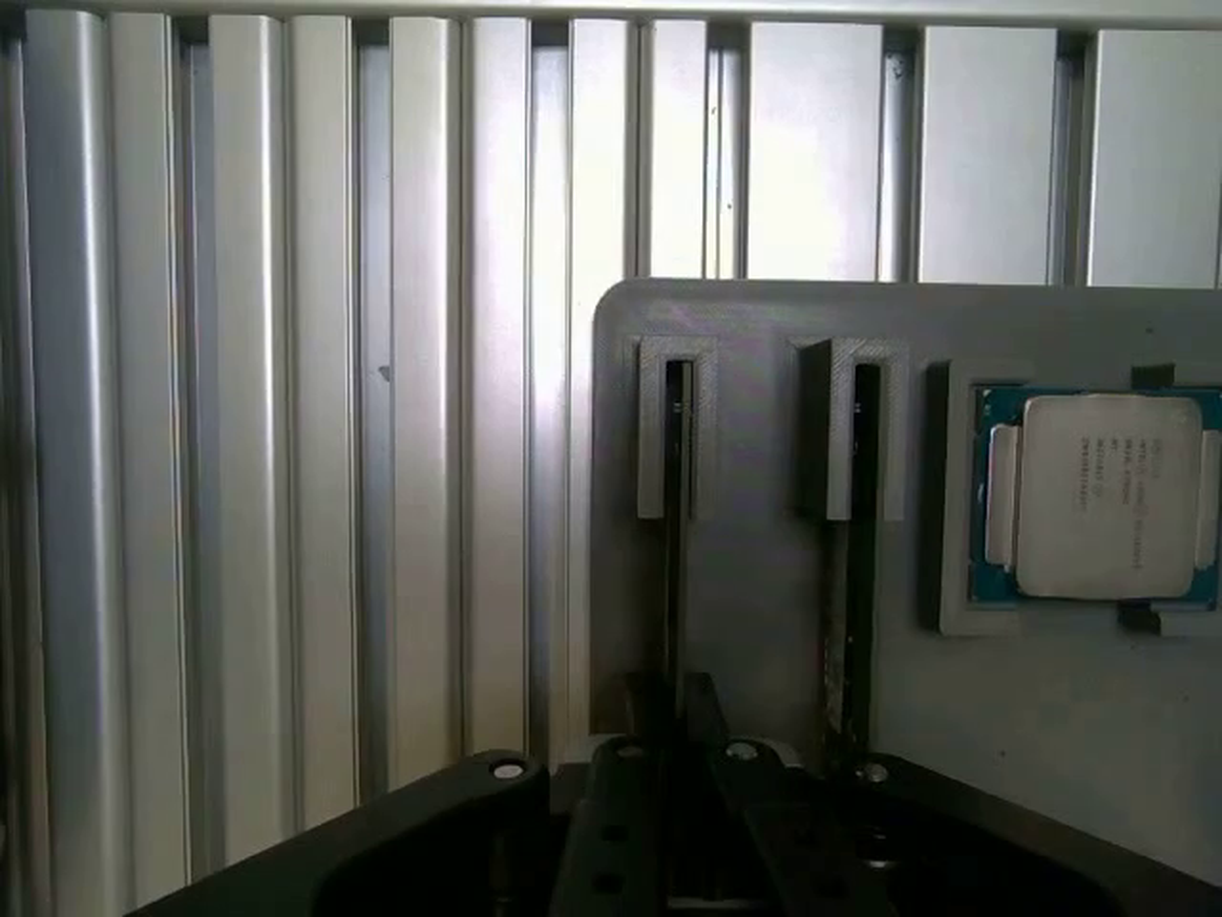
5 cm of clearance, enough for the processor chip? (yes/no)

yes

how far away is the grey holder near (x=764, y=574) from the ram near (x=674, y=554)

approximately 2.8 cm

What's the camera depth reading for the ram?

approximately 14.8 cm

